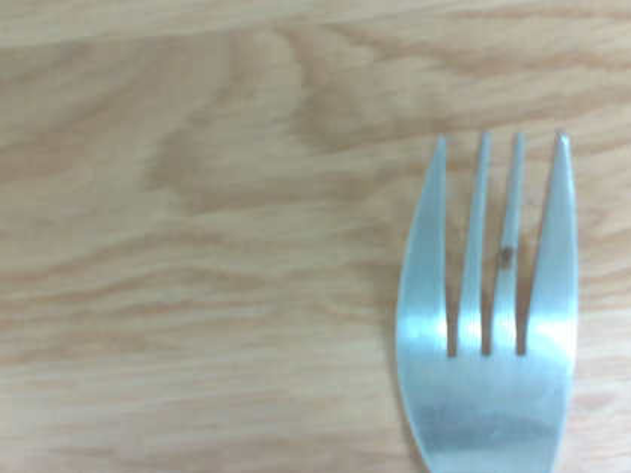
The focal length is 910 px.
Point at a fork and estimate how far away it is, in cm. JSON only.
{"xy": [485, 411], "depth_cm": 14.2}
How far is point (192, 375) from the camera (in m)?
0.143
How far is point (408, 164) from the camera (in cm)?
14.4
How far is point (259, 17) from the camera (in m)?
0.144
